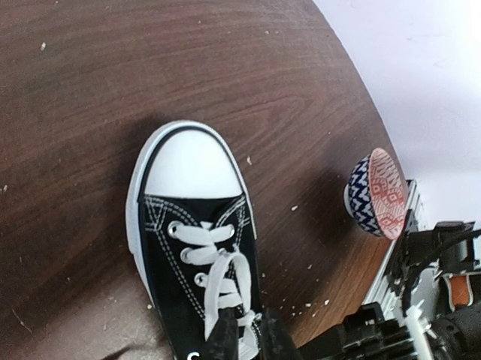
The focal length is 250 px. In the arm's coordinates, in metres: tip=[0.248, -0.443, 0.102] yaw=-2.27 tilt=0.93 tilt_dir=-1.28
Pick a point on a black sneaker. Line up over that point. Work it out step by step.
Black sneaker: pixel (191, 229)
Going straight down, the gripper lands at: (191, 300)
Error right in the picture ≈ -0.007 m
Error up in the picture ≈ 0.041 m
Picture right, in the arm's axes = (cos(yaw), sin(yaw)) = (cos(-2.27), sin(-2.27)) = (-0.644, -0.765)
Picture up, in the arm's axes = (-sin(yaw), cos(yaw)) = (0.765, -0.644)
Move = error right × picture right + error up × picture up = -0.007 × (-0.644, -0.765) + 0.041 × (0.765, -0.644) = (0.036, -0.021) m
Goal = tip + move = (0.248, -0.443) + (0.036, -0.021) = (0.284, -0.464) m
Length of the move = √(0.036² + (-0.021)²) = 0.042 m
Lined up already (within 0.02 m)? 0.042 ≥ 0.02, so no
